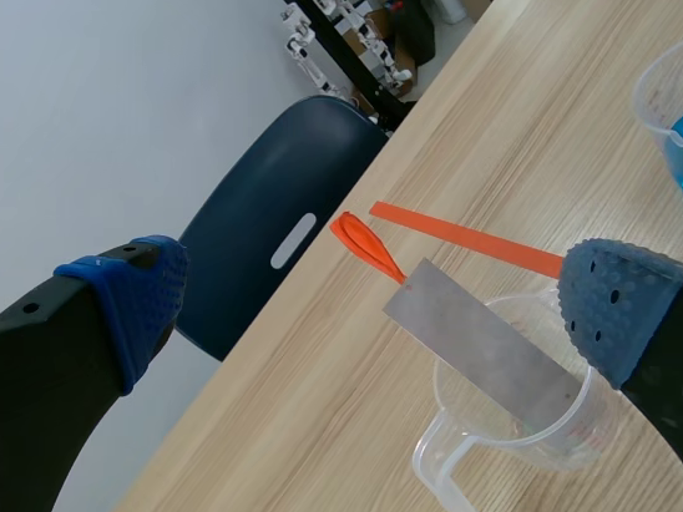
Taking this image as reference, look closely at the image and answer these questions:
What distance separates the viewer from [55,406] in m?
0.08

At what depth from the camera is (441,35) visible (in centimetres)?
250.2

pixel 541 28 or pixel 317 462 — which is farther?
pixel 541 28

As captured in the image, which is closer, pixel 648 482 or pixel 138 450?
pixel 648 482

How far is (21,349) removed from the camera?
0.231ft

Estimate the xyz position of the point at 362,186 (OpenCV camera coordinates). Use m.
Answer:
(0.027, -0.092, 0.653)

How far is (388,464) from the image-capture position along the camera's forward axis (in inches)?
15.35

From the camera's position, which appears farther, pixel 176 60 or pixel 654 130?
pixel 176 60

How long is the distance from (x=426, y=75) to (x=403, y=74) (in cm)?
25.2

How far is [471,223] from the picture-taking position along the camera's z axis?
0.48 meters

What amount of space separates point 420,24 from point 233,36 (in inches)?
43.86

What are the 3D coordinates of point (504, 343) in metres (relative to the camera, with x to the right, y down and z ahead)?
(0.102, 0.055, 0.309)

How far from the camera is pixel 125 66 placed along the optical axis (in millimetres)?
1274

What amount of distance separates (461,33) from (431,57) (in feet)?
0.59

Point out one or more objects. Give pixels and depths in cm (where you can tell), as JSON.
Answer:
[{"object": "plate", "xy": [485, 350], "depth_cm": 30.9}, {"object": "beaker", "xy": [547, 436]}]

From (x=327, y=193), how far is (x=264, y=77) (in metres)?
1.13

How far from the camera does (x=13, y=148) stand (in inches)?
40.13

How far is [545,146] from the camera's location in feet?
1.58
